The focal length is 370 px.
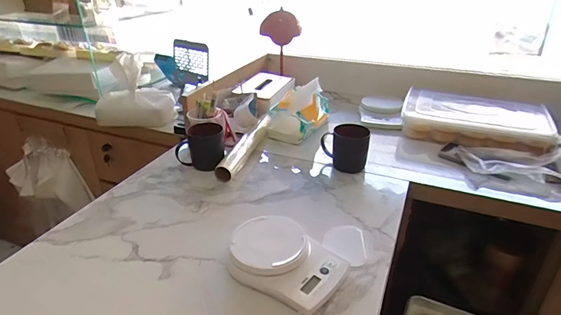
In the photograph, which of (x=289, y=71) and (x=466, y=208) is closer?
(x=466, y=208)

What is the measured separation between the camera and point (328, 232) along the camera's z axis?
0.67 m

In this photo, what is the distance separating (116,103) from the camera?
1.05m

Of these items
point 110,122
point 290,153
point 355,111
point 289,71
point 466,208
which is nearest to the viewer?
point 466,208

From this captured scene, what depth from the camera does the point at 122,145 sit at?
1.18 m

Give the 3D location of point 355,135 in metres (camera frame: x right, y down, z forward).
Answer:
(0.169, -0.049, 0.841)

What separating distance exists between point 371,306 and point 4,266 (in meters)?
0.58

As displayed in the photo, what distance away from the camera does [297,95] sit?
3.195ft

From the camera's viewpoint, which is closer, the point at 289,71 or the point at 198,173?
the point at 198,173

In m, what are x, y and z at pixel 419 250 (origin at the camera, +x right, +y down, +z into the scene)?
(0.412, 0.277, 1.106)

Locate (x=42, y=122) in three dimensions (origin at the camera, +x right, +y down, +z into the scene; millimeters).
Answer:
(-808, -118, 1267)

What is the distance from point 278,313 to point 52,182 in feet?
3.54

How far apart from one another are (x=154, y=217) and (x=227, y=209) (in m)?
0.14

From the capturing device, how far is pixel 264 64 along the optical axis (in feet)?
4.63

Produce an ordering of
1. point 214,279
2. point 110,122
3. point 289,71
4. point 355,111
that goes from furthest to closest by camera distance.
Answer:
point 289,71
point 355,111
point 110,122
point 214,279

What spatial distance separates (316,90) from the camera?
105.6cm

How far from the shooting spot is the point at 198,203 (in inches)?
30.23

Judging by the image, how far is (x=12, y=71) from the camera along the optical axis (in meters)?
1.29

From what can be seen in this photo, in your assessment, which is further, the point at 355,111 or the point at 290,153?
the point at 355,111

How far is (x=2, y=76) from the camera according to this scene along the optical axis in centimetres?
131.0

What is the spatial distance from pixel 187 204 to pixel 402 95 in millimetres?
839

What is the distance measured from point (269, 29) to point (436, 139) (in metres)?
0.64

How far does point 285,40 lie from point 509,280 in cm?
95.3
